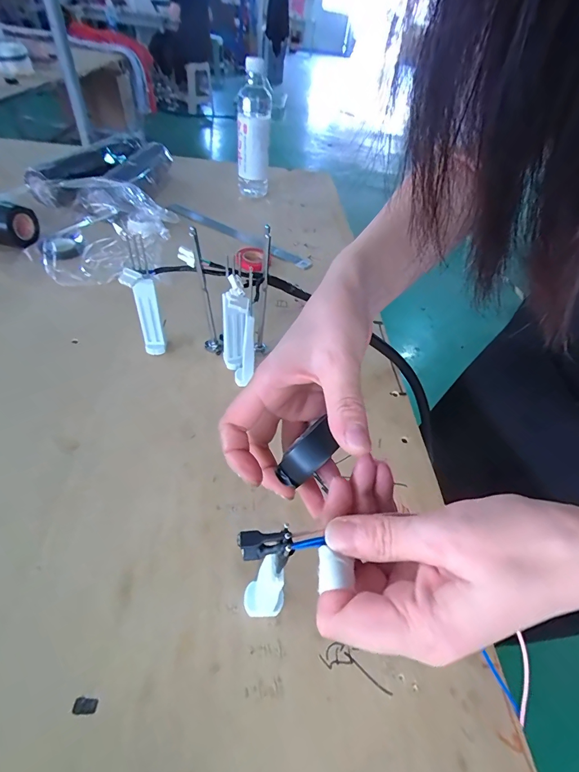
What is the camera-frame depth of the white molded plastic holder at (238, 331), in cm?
38.6
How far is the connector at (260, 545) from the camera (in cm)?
17.9
